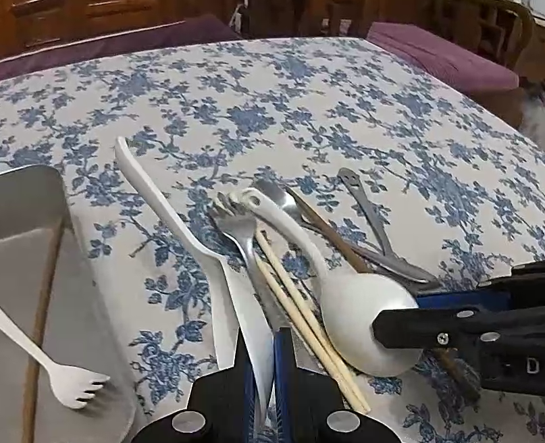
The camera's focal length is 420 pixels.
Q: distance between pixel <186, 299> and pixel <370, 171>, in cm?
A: 21.2
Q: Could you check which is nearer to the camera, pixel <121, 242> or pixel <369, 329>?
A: pixel <369, 329>
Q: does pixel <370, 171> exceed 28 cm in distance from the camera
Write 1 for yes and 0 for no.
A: 1
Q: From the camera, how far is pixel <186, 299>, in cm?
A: 24.5
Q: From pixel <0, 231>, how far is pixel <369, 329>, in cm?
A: 26.0
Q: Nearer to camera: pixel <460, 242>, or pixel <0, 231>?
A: pixel <0, 231>
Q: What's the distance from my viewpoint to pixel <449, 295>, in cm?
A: 18.6
